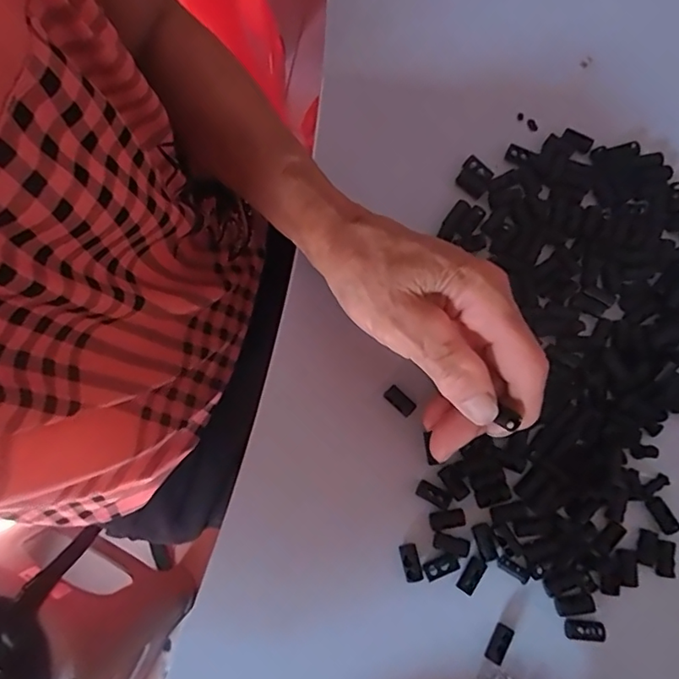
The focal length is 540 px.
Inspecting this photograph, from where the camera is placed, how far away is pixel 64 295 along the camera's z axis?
0.791ft

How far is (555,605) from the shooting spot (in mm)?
275

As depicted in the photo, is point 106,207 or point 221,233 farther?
point 221,233

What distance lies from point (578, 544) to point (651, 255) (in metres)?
0.17

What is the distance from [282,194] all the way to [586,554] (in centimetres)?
24.4

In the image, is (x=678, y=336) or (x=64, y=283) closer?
(x=64, y=283)

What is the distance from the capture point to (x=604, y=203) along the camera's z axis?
31.9 cm

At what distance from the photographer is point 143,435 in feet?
1.20

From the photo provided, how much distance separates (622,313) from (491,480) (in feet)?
0.39

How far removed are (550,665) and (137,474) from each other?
28.5cm

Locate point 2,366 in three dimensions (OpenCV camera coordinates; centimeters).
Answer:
(-15.1, 1.2, 24.2)

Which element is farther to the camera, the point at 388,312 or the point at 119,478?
the point at 119,478

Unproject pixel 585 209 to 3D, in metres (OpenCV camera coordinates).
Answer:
(0.145, -0.077, 0.317)

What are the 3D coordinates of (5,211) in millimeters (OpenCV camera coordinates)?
(-122, -47, 197)

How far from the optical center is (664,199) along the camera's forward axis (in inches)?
12.54

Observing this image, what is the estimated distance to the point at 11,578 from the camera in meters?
0.67

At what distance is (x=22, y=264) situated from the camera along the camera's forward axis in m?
0.22

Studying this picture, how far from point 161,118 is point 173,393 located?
18.5 centimetres

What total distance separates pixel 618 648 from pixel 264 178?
11.80 inches

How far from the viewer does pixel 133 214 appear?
26.6cm

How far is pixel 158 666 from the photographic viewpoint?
910mm

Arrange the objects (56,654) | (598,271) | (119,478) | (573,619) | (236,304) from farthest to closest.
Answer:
(56,654), (236,304), (119,478), (598,271), (573,619)

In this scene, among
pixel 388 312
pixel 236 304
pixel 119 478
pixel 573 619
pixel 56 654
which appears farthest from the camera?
pixel 56 654
